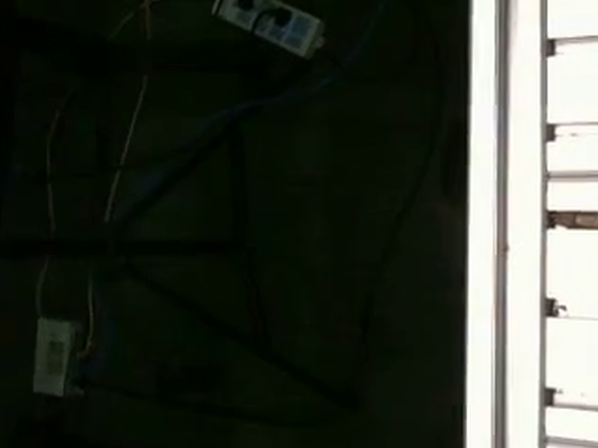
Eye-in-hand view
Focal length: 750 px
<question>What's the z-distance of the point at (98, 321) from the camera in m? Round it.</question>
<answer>1.6</answer>
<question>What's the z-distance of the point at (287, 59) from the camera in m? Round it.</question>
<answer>1.4</answer>
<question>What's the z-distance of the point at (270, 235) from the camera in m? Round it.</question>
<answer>1.4</answer>
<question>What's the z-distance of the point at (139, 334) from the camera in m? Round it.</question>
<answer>1.5</answer>
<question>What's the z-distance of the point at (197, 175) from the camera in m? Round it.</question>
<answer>1.5</answer>
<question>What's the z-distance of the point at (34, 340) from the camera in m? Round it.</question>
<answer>1.7</answer>
